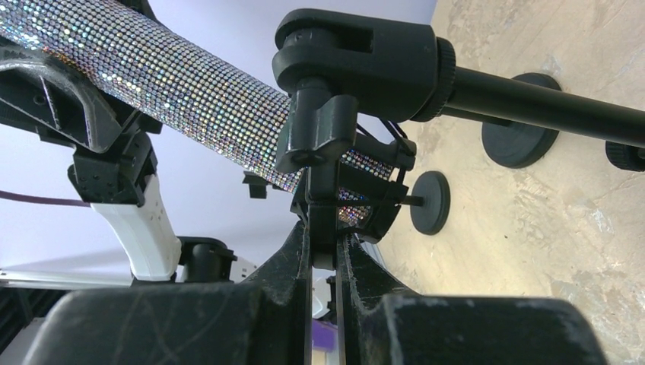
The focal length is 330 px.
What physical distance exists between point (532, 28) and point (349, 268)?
0.433 meters

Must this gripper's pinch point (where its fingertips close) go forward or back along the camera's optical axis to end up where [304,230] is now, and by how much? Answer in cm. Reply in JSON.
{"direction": "back", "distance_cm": 2.5}

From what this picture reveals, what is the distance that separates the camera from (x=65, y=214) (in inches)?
30.58

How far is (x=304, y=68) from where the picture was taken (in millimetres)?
108

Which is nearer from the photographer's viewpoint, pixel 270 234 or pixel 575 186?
pixel 575 186

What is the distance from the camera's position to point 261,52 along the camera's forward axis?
0.688m

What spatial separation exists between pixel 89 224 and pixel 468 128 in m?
0.871

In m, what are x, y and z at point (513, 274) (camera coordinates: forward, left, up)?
(0.374, -0.211, -0.099)

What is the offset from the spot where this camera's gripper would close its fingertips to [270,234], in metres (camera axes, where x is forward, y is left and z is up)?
(0.755, 0.157, -0.104)

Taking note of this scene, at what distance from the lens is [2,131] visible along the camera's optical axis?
0.677 m

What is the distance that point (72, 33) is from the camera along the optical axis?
0.139 meters

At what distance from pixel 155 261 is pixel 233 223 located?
16.60 inches

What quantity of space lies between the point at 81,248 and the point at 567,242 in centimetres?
100.3

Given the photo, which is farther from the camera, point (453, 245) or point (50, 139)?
point (453, 245)

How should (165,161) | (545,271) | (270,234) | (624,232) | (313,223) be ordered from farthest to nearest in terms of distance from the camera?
(270,234)
(165,161)
(545,271)
(624,232)
(313,223)

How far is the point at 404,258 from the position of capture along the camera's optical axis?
0.650 meters

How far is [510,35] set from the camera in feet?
1.382

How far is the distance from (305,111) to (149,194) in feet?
1.125

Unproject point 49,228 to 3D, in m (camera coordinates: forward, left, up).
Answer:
(0.788, 0.675, -0.100)

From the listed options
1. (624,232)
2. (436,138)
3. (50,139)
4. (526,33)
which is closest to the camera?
(624,232)

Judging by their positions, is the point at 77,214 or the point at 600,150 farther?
the point at 77,214

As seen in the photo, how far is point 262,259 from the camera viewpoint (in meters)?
0.938

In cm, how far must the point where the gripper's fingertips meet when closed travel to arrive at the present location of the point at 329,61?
7.8

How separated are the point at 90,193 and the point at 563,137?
0.479 m

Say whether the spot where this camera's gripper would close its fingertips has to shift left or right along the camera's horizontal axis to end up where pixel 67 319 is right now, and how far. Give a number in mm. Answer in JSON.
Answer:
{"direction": "left", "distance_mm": 25}

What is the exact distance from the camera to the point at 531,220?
0.358 metres

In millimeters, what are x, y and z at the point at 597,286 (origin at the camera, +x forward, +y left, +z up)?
(282, -233, -86)
